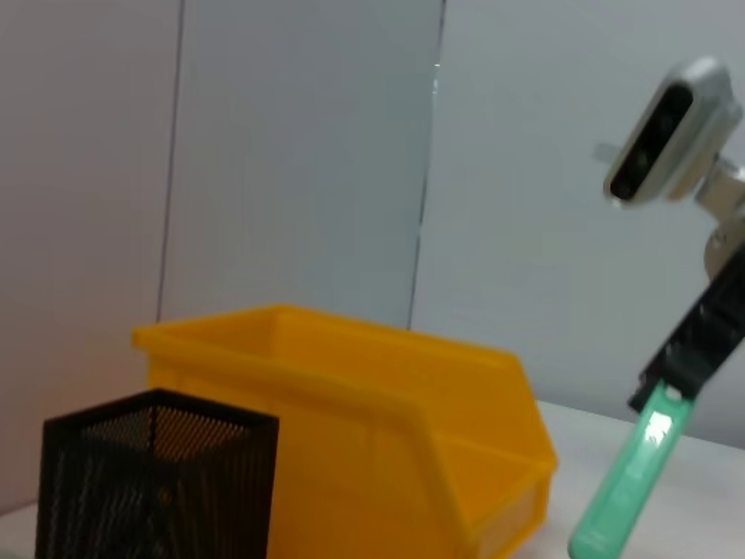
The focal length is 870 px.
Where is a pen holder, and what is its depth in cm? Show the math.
Location: (149, 490)
Edges: (41, 478), (272, 493)
Apparent size = √((272 - 41)² + (493 - 478)²) = 231 px
Actual size ≈ 9.7 cm
Depth = focal length · actual size / apparent size = 870 · 9.7 / 231 = 36.5 cm
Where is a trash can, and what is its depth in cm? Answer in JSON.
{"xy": [378, 435], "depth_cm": 43.4}
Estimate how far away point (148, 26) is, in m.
0.566
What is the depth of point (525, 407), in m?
0.538
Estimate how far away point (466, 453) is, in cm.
54.8
